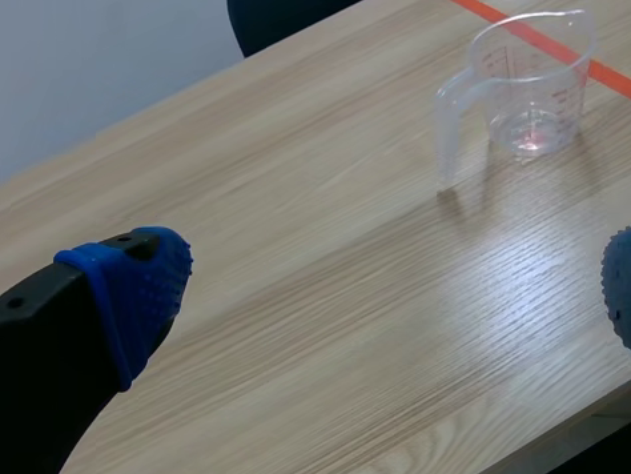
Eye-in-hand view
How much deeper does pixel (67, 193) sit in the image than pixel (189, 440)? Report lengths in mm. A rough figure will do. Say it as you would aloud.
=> two hundred sixty-nine millimetres
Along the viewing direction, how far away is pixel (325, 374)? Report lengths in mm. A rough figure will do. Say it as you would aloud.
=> three hundred fifty millimetres
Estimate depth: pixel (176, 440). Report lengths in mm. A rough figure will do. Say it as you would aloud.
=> three hundred fifty-six millimetres
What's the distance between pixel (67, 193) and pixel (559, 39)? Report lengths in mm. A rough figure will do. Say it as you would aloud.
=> five hundred thirty-nine millimetres
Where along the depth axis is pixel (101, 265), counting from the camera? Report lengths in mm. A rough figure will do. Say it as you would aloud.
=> ninety millimetres
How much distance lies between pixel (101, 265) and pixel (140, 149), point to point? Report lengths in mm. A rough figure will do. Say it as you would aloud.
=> five hundred eighty-two millimetres
